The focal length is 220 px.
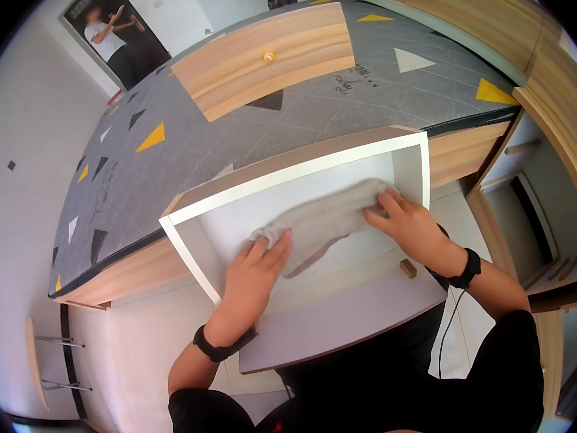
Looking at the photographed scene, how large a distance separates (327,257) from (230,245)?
193mm

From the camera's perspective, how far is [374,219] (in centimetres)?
30.8

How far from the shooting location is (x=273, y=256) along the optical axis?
33.6 cm

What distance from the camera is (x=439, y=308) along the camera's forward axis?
390 mm

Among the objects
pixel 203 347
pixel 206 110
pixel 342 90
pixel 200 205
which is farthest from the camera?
pixel 206 110

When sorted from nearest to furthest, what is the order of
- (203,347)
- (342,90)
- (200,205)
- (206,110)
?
(200,205) < (203,347) < (342,90) < (206,110)

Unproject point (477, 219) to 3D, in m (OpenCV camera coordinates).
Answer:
(0.652, -0.006, 0.559)

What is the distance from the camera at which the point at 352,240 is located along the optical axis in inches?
17.02

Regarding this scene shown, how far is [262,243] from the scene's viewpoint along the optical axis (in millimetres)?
333

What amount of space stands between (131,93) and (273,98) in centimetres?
132.0

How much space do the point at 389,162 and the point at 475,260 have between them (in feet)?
0.715

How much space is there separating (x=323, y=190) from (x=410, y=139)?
157 mm

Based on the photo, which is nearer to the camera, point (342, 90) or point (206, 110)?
point (342, 90)

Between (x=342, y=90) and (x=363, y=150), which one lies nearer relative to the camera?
(x=363, y=150)

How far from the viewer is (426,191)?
0.286 metres

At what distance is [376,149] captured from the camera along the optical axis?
0.803 ft

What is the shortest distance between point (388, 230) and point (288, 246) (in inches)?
6.30

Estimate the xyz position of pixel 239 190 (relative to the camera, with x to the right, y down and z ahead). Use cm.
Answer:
(-5.4, -2.9, 24.0)

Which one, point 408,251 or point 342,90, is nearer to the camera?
point 408,251

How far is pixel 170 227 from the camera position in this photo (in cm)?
25.0

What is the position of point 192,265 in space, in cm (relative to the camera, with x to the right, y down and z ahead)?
(-13.1, 6.4, 27.7)

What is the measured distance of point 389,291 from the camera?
1.232 feet

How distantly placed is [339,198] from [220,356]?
30.7 centimetres
